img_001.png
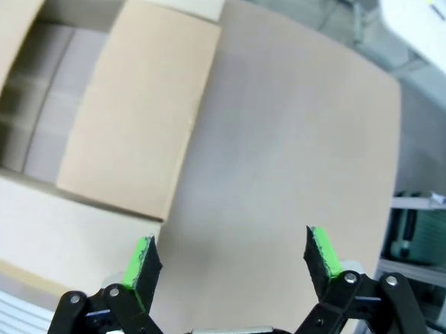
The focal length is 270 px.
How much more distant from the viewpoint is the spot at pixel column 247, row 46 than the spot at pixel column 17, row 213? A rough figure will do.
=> approximately 19cm
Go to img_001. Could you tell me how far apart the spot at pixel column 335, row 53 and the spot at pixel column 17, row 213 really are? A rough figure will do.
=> approximately 58cm
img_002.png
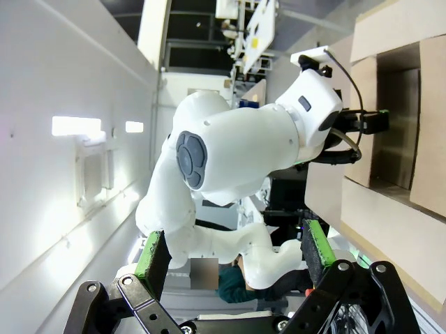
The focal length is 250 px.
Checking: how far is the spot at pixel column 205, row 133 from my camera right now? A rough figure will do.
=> approximately 26cm
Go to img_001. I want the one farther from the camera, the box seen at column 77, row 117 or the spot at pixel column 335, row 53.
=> the spot at pixel column 335, row 53
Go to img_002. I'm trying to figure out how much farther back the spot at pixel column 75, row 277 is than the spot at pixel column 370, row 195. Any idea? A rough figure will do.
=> approximately 175cm
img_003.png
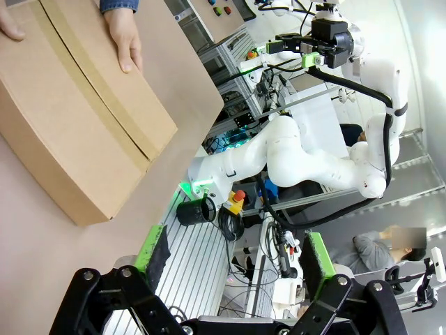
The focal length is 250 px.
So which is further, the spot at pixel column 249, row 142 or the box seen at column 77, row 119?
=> the spot at pixel column 249, row 142
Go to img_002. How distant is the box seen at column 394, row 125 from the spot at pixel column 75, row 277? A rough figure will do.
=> approximately 283cm
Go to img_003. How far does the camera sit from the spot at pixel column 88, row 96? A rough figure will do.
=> approximately 32cm
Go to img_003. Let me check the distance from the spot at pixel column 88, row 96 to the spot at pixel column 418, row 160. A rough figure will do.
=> approximately 347cm
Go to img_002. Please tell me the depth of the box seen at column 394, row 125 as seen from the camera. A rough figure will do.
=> approximately 47cm
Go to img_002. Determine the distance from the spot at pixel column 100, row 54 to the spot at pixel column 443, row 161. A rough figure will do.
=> approximately 315cm
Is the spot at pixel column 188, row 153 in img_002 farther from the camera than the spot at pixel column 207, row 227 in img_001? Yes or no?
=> no
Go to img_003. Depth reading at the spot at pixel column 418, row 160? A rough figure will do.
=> approximately 255cm
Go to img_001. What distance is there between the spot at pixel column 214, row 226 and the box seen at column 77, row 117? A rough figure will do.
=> approximately 24cm
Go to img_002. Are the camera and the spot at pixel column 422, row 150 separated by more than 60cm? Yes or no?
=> no
